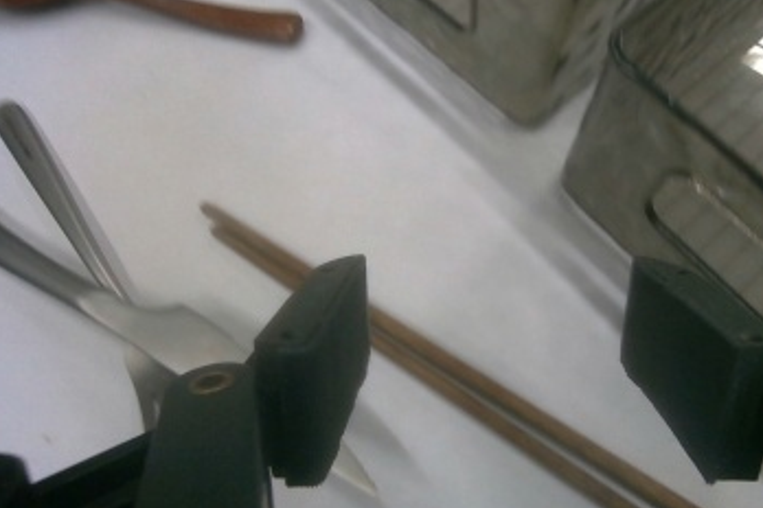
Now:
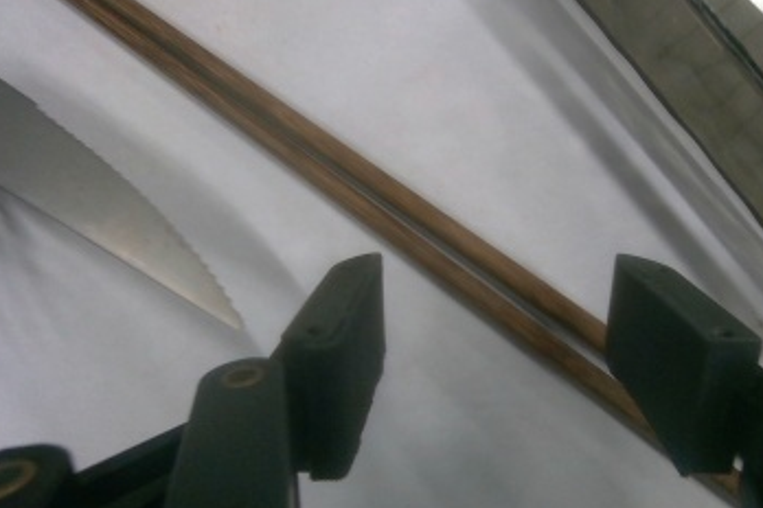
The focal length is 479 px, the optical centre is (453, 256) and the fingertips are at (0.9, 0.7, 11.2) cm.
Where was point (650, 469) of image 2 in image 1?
out of view
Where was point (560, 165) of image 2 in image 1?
[591, 342]
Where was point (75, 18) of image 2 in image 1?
[248, 267]
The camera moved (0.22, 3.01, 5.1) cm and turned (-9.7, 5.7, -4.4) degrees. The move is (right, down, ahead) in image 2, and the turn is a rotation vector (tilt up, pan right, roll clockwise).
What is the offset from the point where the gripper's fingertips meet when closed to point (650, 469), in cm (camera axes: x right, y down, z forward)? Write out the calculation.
Same point in image 1: out of view, so can't triangulate
Depth ≈ 12.4 cm
Right of the camera = (x - centre x) × depth / focal length = (650 - 453) × 12.4 / 479 = 5.1 cm
Down from the camera = (y - centre y) × depth / focal length = (469 - 256) × 12.4 / 479 = 5.5 cm
Offset = (right, down, depth) - fingertips = (5.1, 5.5, 12.4) - (0.9, 0.7, 11.2) = (4.2, 4.8, 1.2) cm
Would the fingertips close on that exact spot? no
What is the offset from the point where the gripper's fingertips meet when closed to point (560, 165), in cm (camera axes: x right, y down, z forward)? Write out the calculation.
Same point in image 1: (591, 342)
Lens distortion: small
With the camera's turn undone = (591, 342) rotated by (9.7, -5.7, 4.4) degrees = (535, 267)
Parallax in y = 267 - 165 = 102 px
Pixels from centre = 267 - 256 = 11 px
Depth = (focal length × move down - pixels from centre × move ahead) / parallax = (479 × 3.01 - 11 × 5.1) / 102 = (1441.79 - 56.1) / 102 = 1385.69 / 102 = 13.6 cm
Right of the camera = (x - centre x) × depth / focal length = (560 - 453) × 13.6 / 479 = 3.0 cm
Down from the camera = (y - centre y) × depth / focal length = (165 - 256) × 13.6 / 479 = -2.6 cm
Offset = (right, down, depth) - fingertips = (3.0, -2.6, 13.6) - (0.9, 0.7, 11.2) = (2.1, -3.3, 2.4) cm
Would the fingertips close on that exact spot? no
